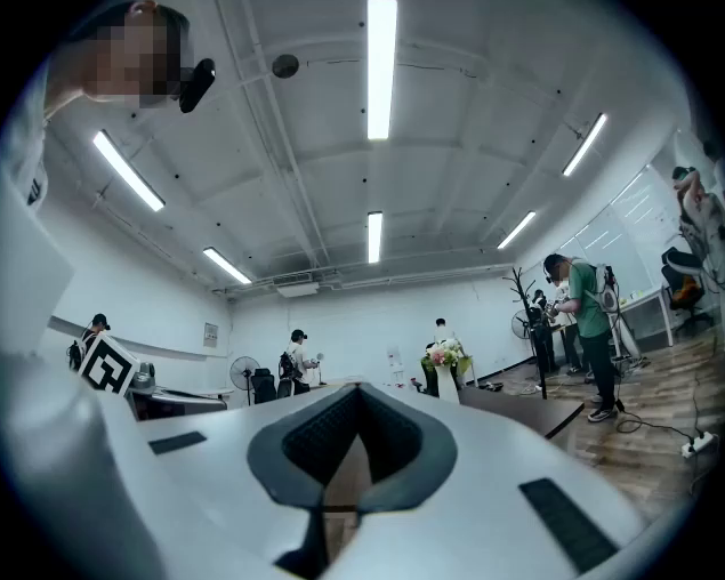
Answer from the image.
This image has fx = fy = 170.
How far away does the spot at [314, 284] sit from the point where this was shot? roughly 3.58 metres
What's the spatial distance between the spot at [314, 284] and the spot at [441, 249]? roughly 3.36 metres
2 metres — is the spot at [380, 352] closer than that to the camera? no
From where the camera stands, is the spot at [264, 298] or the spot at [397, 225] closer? the spot at [397, 225]
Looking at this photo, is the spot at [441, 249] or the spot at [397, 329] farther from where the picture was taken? the spot at [441, 249]
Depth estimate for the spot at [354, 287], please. roughly 3.93 metres
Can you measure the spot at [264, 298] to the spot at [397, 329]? roughly 3.41 metres
